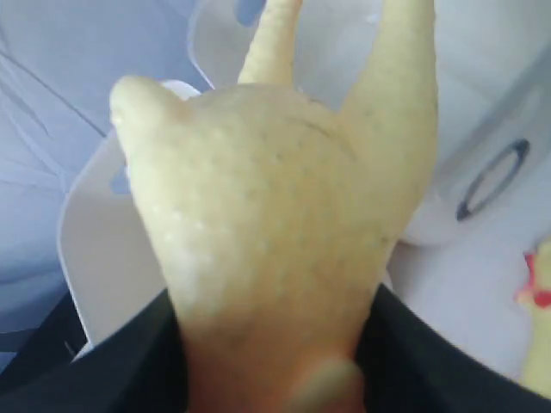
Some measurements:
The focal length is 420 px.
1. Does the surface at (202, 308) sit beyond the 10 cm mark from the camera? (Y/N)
N
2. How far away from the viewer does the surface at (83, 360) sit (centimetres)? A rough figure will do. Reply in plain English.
The surface at (83, 360) lies at roughly 7 cm from the camera.
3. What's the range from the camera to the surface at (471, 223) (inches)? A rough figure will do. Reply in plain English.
From where the picture was taken, the surface at (471, 223) is about 13 in away.
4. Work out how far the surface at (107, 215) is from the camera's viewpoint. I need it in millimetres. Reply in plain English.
Looking through the camera, the surface at (107, 215) is about 392 mm away.
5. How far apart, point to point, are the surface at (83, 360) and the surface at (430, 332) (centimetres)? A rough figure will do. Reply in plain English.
distance from the surface at (83, 360) to the surface at (430, 332) is roughly 6 cm
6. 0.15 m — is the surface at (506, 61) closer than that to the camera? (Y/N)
N
